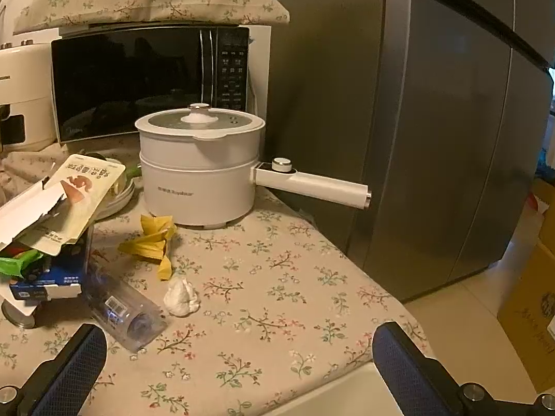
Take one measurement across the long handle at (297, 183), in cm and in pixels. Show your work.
Actual size ≈ 20.2 cm
Opposite edges: (255, 175), (370, 198)
Apparent size = √((370 - 255)² + (198 - 175)²) = 117 px
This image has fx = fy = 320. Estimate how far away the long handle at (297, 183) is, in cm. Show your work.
Depth = focal length · actual size / apparent size = 320 · 20.2 / 117 = 55.2 cm
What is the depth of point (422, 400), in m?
0.070
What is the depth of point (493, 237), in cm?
84.1
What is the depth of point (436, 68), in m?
0.452
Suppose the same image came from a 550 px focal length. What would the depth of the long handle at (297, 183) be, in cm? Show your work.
Depth = focal length · actual size / apparent size = 550 · 20.2 / 117 = 95.0 cm
